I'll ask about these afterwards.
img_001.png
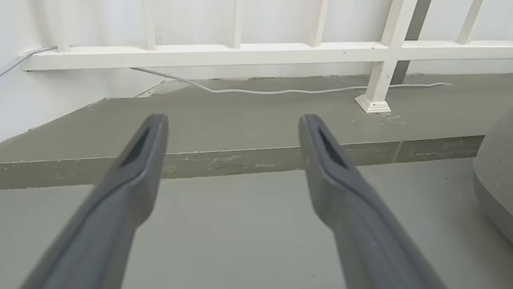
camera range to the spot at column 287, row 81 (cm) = 103.5
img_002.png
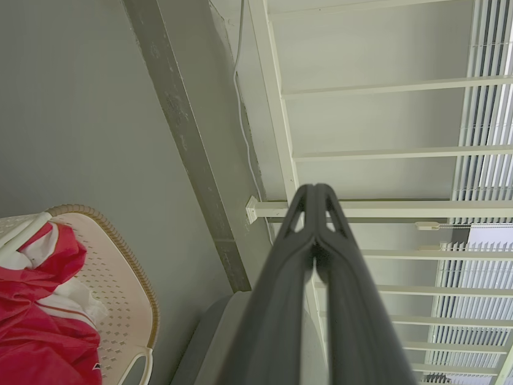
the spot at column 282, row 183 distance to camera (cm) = 122.5
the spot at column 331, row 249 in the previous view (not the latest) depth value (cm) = 67.1
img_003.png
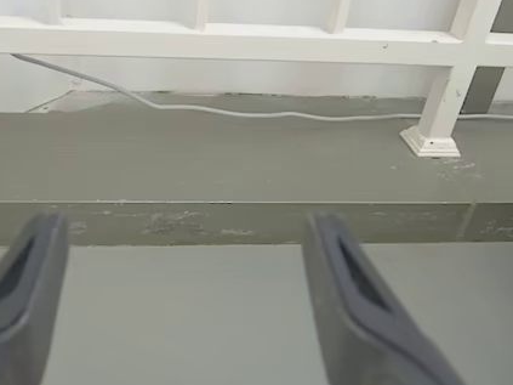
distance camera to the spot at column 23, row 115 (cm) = 92.6
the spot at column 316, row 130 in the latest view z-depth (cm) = 101.4
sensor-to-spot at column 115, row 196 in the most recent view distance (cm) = 78.0
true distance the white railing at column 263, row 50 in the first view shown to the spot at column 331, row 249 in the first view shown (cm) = 44.2
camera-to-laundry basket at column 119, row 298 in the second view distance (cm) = 52.6
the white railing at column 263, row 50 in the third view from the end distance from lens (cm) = 75.5
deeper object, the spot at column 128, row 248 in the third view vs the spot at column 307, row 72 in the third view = spot at column 307, row 72 in the third view
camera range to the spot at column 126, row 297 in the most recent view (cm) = 73.1
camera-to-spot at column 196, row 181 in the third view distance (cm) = 83.8
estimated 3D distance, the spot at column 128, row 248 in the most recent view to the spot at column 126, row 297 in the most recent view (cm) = 9.5
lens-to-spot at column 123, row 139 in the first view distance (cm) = 75.4
